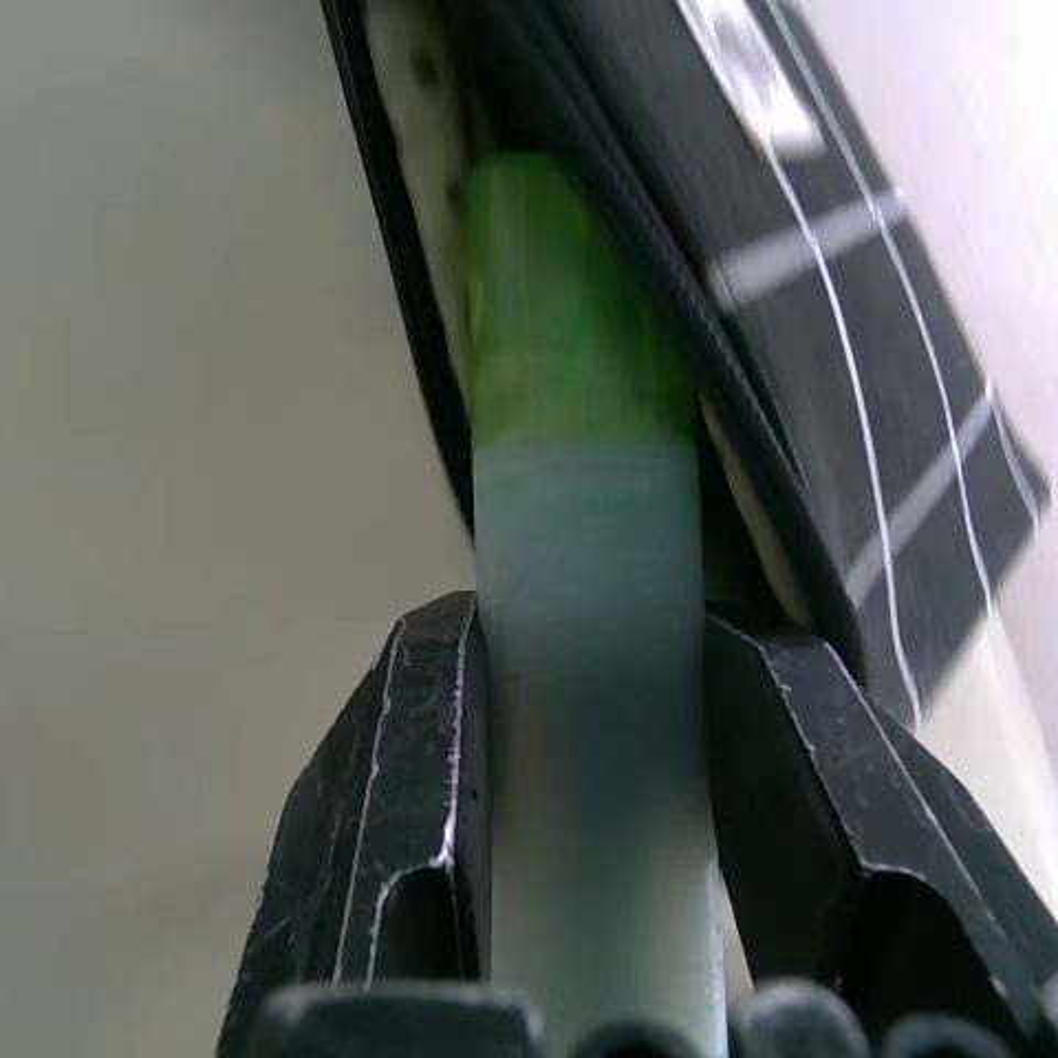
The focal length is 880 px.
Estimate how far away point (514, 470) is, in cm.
8.7
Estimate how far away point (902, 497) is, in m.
0.116
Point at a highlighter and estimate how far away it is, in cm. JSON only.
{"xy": [585, 554], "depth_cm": 8.6}
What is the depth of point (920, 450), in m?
0.129
